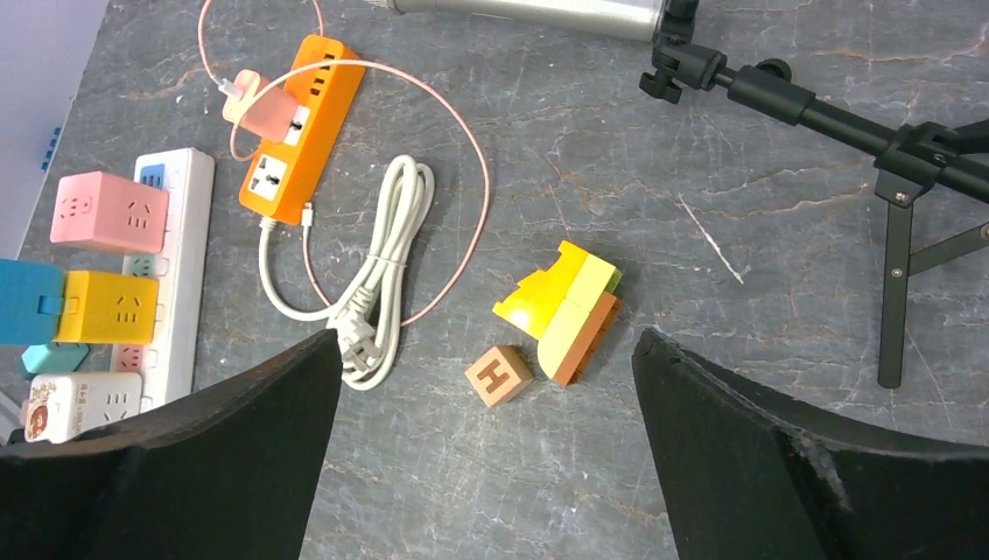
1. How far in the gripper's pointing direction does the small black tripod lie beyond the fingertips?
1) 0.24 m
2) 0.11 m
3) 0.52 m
2
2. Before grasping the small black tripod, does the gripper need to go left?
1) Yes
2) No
2
